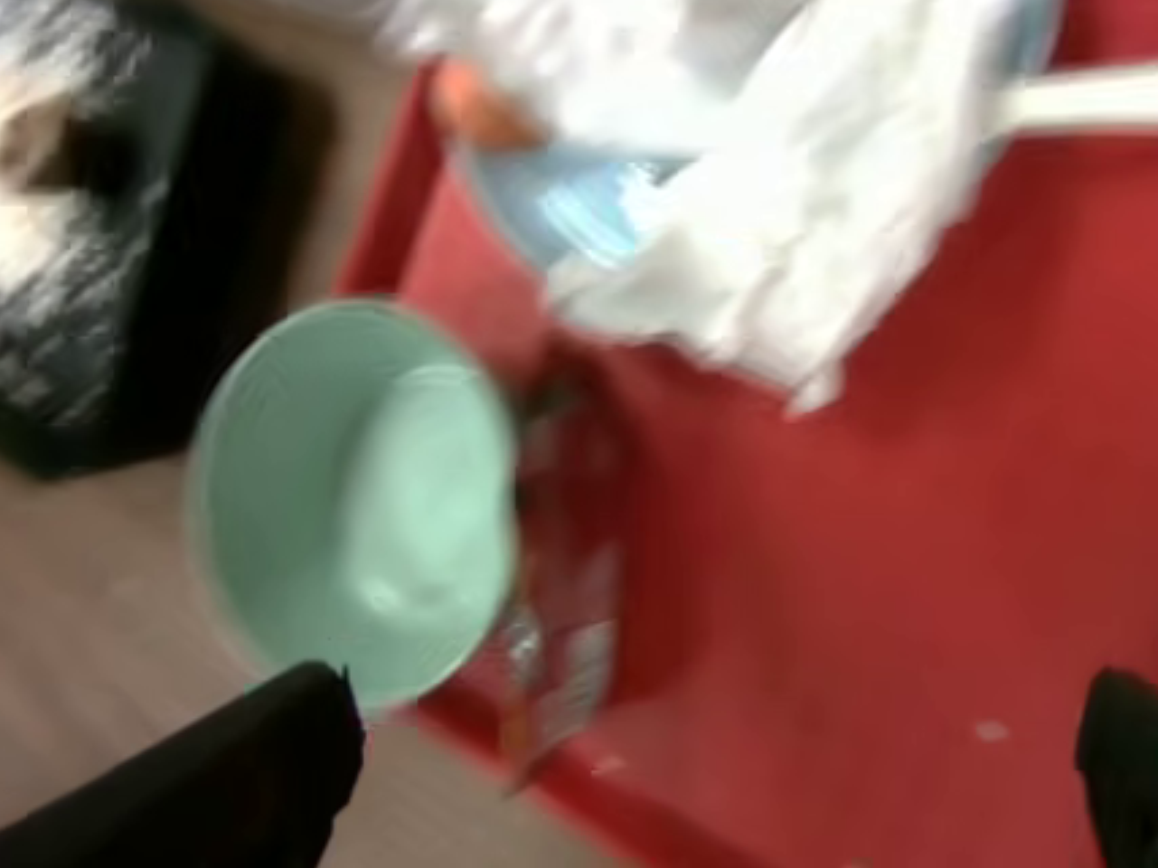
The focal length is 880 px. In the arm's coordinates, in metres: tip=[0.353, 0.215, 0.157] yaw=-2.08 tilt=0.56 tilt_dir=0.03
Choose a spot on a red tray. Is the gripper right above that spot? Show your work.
Red tray: pixel (1067, 500)
Spot straight below the gripper: (893, 537)
Offset right in the picture ≈ 0.047 m
Offset up in the picture ≈ 0.012 m
Picture right, in the arm's axes = (cos(yaw), sin(yaw)) = (cos(-2.08), sin(-2.08)) = (-0.487, -0.873)
Picture up, in the arm's axes = (-sin(yaw), cos(yaw)) = (0.873, -0.487)
Move = offset right × picture right + offset up × picture up = 0.047 × (-0.487, -0.873) + 0.012 × (0.873, -0.487) = (-0.012, -0.047) m
Goal = tip + move = (0.353, 0.215) + (-0.012, -0.047) = (0.341, 0.168) m
Length of the move = √((-0.012)² + (-0.047)²) = 0.049 m
Lined up (within 0.02 m)? 0.049 ≥ 0.02, so no
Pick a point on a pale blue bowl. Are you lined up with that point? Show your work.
Pale blue bowl: pixel (549, 191)
Spot straight below the gripper: (893, 537)
Offset right in the picture ≈ -0.109 m
Offset up in the picture ≈ 0.107 m
Picture right, in the arm's axes = (cos(yaw), sin(yaw)) = (cos(-2.08), sin(-2.08)) = (-0.487, -0.873)
Picture up, in the arm's axes = (-sin(yaw), cos(yaw)) = (0.873, -0.487)
Move = offset right × picture right + offset up × picture up = -0.109 × (-0.487, -0.873) + 0.107 × (0.873, -0.487) = (0.146, 0.043) m
Goal = tip + move = (0.353, 0.215) + (0.146, 0.043) = (0.499, 0.258) m
Length of the move = √(0.146² + 0.043²) = 0.152 m
Lined up (within 0.02 m)? 0.152 ≥ 0.02, so no
